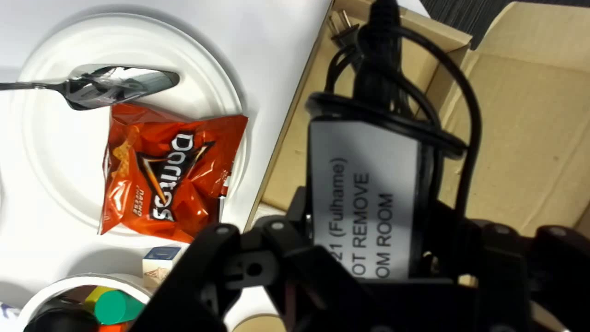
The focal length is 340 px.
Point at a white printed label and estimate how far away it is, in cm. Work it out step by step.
Location: (363, 165)
Edges: (312, 200), (414, 200)
Apparent size = 414 - 312 = 102 px
Actual size ~ 3.9 cm
Distance = focal length * actual size / apparent size = 340 * 3.9 / 102 = 13.0 cm
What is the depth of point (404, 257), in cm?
13.6
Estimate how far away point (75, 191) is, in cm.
34.5
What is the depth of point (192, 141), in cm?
30.7
